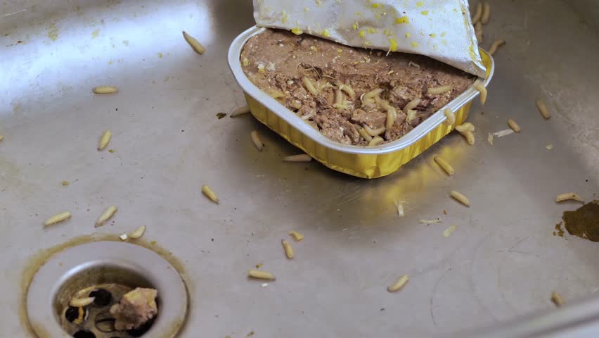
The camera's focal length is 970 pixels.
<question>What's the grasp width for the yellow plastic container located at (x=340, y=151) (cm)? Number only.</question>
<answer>9.0</answer>
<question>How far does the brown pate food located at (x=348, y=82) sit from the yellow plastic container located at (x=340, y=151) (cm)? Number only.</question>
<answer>4.9</answer>
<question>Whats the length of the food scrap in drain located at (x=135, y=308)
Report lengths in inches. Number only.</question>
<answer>0.9</answer>
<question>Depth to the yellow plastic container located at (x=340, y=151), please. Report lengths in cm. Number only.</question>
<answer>43.2</answer>
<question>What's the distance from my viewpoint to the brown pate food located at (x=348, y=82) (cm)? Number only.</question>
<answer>46.8</answer>
